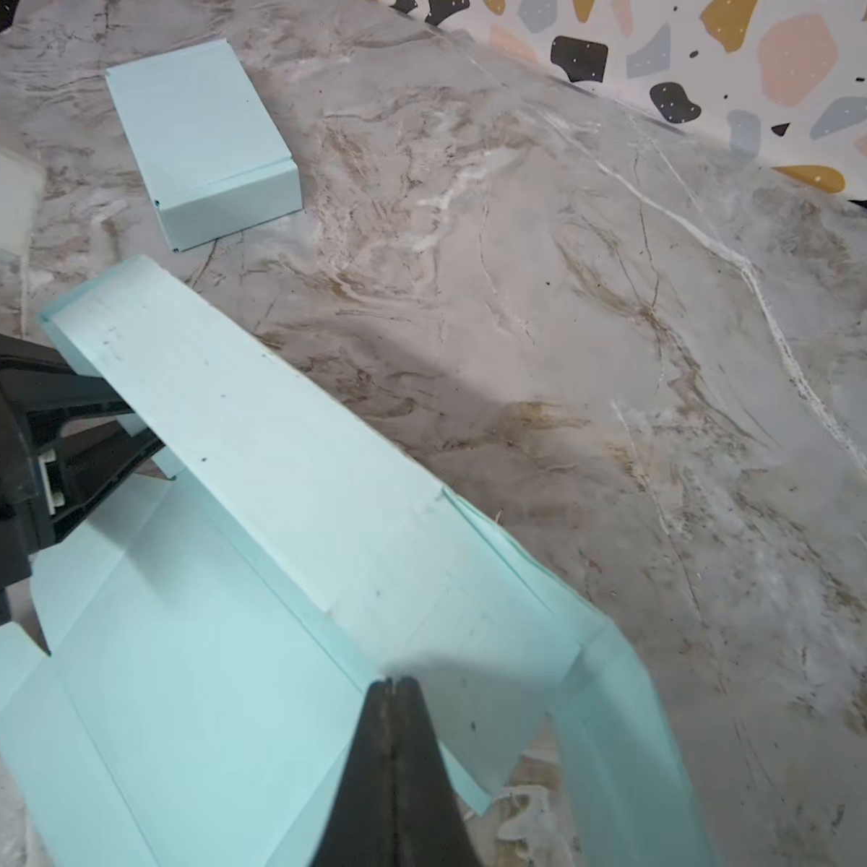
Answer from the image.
the folded mint box located at (204, 139) camera distance (centimeters) = 36
the folded mint box located at (204, 139) breadth (centimeters) = 10
